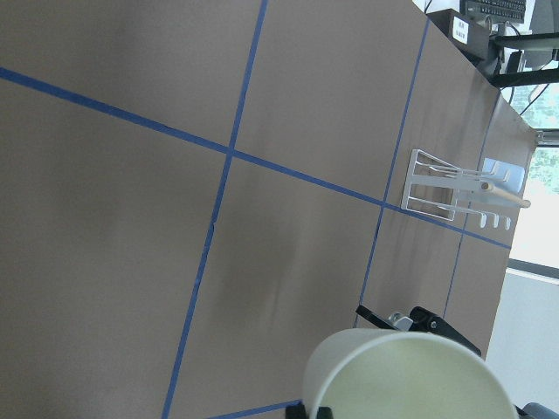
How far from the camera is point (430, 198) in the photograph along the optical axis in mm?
953

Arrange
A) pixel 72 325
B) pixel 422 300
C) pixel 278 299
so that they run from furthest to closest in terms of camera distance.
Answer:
pixel 422 300
pixel 278 299
pixel 72 325

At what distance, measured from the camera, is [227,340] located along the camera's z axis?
609 mm

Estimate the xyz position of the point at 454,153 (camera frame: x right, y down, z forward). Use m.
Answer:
(0.431, -0.145, 1.002)

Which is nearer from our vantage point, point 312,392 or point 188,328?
point 312,392

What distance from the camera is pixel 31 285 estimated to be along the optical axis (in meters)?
0.422

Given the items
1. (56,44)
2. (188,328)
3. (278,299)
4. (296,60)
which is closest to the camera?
(56,44)

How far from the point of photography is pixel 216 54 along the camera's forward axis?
1.724 feet

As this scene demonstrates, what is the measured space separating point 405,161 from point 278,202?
36.2 centimetres

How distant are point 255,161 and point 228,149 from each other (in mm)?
51

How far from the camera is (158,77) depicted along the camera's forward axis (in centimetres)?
47.9

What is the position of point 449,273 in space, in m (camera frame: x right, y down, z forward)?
(0.452, 0.165, 1.085)

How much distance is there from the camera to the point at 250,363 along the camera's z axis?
647 millimetres

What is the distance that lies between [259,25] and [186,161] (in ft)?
0.716

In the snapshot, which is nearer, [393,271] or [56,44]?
[56,44]

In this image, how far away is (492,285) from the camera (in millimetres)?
1311

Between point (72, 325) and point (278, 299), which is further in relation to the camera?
point (278, 299)

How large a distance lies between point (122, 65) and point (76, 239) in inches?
7.86

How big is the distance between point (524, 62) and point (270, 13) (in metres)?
1.193

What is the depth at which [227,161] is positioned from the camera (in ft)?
1.842

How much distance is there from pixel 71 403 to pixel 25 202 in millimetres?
239

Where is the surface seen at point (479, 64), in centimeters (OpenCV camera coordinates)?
(55.9, -41.4, 113.4)

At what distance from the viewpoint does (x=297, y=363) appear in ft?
2.375
